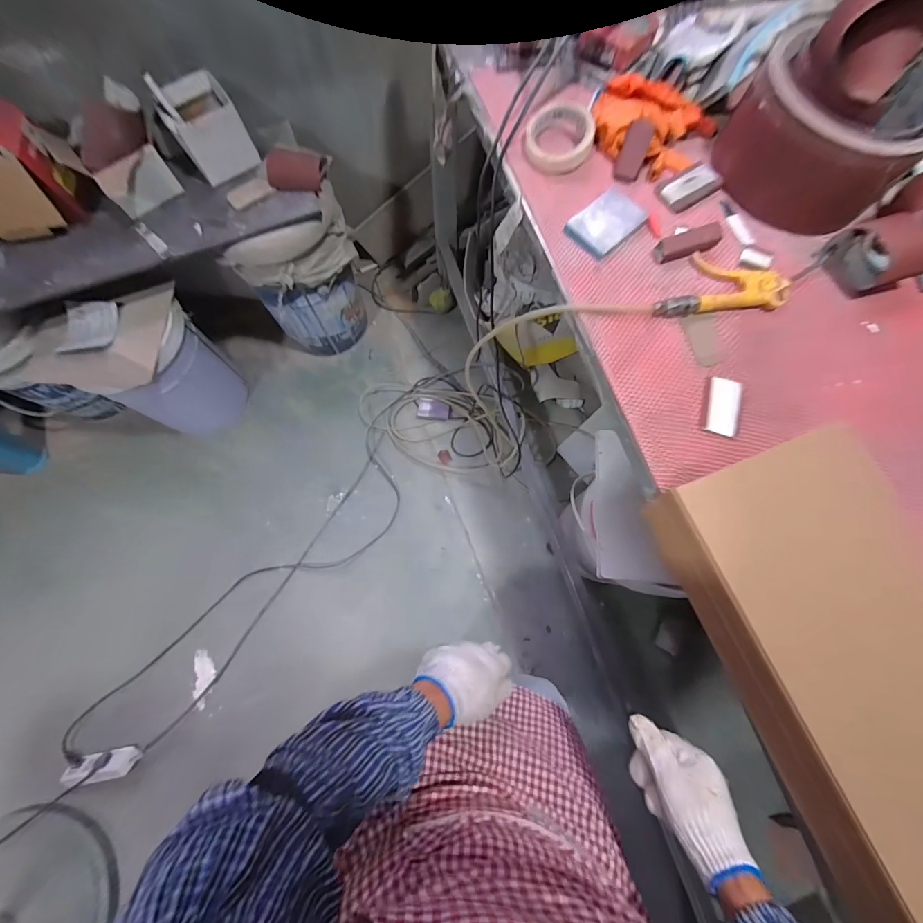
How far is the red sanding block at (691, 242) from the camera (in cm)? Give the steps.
Edges: (652, 253), (722, 232)
Real span ~ 9.5 cm
Span in pixels = sqrt((722 - 652)**2 + (253 - 232)**2) = 73 px
Focal length ~ 400 px
Distance from the camera = focal length * real span / span in pixels = 400 * 9.5 / 73 = 52.1 cm
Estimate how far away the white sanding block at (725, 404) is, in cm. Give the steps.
Edges: (727, 379), (718, 435)
Real span ~ 6.8 cm
Span in pixels = sqrt((727 - 718)**2 + (435 - 379)**2) = 57 px
Distance from the camera = focal length * real span / span in pixels = 400 * 6.8 / 57 = 47.7 cm
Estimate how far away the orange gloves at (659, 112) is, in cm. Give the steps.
Edges: (597, 93), (691, 164)
Real span ~ 16.6 cm
Span in pixels = sqrt((691 - 597)**2 + (164 - 93)**2) = 118 px
Distance from the camera = focal length * real span / span in pixels = 400 * 16.6 / 118 = 56.3 cm
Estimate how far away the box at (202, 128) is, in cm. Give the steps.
Edges: (147, 73), (222, 184)
Real span ~ 28.6 cm
Span in pixels = sqrt((222 - 147)**2 + (184 - 73)**2) = 134 px
Distance from the camera = focal length * real span / span in pixels = 400 * 28.6 / 134 = 85.4 cm
